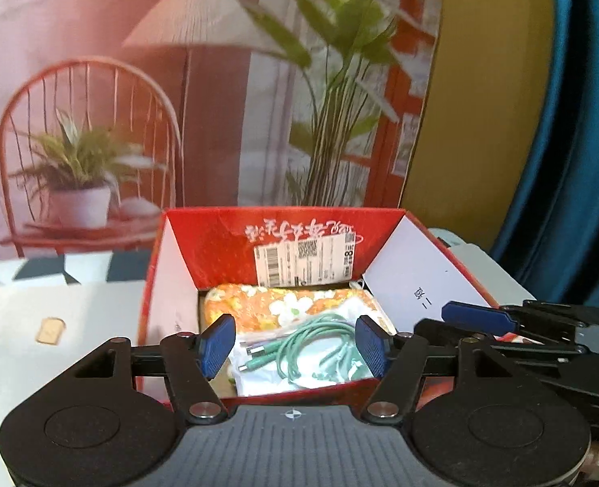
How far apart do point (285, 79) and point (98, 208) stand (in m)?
0.425

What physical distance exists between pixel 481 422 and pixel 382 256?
352 mm

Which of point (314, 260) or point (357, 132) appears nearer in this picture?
point (314, 260)

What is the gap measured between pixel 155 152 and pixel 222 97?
0.508 ft

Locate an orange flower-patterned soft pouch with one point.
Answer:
(283, 304)

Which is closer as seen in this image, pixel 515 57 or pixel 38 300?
pixel 38 300

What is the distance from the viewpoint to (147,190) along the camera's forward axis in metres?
0.510

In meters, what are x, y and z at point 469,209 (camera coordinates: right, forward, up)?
(0.411, 0.645, 0.084)

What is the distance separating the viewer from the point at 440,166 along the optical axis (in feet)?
2.081

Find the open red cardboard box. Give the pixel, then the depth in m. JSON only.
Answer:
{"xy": [219, 251], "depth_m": 0.335}

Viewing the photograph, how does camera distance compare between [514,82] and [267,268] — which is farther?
[514,82]

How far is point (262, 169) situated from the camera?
0.564 m

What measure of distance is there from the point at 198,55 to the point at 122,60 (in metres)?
0.131

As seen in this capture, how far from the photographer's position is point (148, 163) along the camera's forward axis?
48.2cm

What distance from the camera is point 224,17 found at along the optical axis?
38.0cm

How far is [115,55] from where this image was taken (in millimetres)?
352

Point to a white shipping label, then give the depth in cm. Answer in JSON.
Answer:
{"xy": [304, 263], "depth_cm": 37.3}

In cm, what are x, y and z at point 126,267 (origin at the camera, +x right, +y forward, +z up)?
(-25.7, 39.7, -3.5)

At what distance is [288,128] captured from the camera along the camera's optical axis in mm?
534

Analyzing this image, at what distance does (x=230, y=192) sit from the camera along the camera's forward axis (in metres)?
0.570
